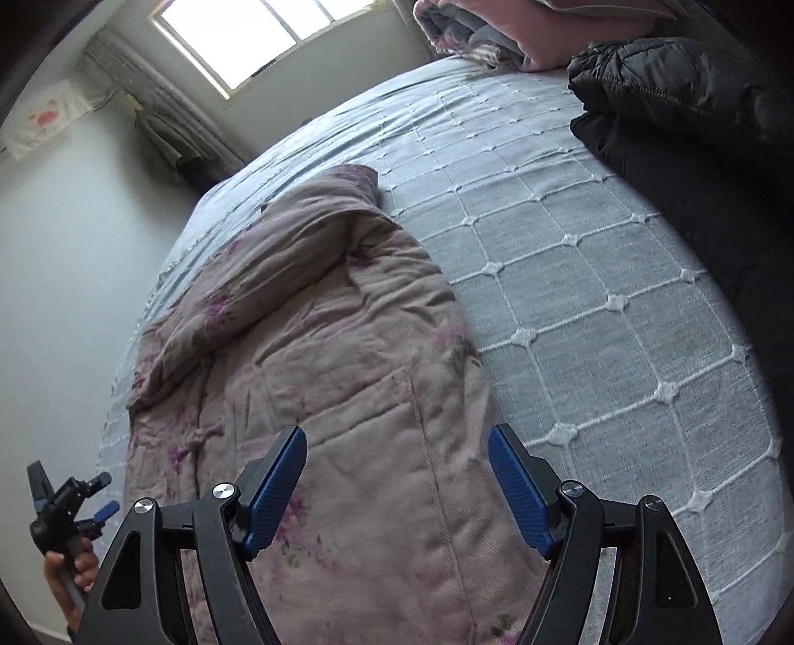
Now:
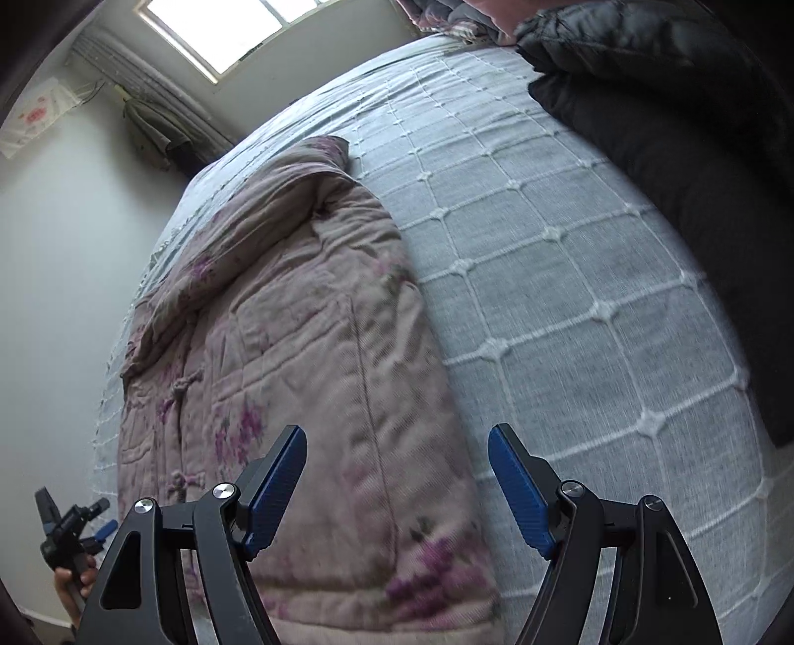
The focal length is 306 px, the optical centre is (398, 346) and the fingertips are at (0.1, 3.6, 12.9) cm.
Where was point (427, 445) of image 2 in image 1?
[506, 547]
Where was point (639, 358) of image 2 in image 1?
[695, 439]
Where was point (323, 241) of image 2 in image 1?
[366, 296]
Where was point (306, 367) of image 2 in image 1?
[359, 451]
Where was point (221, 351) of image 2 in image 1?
[246, 408]
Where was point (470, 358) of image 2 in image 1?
[537, 443]
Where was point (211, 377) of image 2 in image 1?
[234, 435]
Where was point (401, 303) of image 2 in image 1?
[468, 385]
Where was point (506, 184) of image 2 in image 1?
[562, 239]
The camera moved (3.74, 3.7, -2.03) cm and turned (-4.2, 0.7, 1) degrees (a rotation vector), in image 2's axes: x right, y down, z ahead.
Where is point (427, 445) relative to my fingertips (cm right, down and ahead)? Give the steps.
In image 1: (506, 547)
Lens distortion: too large to triangulate
Estimated depth ~ 14.2 cm
Right of the camera ~ 1.4 cm
Down from the camera ~ 4.8 cm
From the fingertips = (right, down, depth) - fingertips = (1.4, 4.8, 14.2) - (0.1, 3.6, 12.9) = (1.3, 1.2, 1.3) cm
Would the fingertips close on that exact spot? maybe
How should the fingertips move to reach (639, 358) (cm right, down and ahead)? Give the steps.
In image 1: (695, 439)
Lens distortion: too large to triangulate
Estimated depth ~ 13.6 cm
Right of the camera ~ 13.9 cm
Down from the camera ~ 0.7 cm
From the fingertips = (right, down, depth) - fingertips = (13.9, 0.7, 13.6) - (0.1, 3.6, 12.9) = (13.8, -2.9, 0.7) cm
Would the fingertips close on that exact spot? no
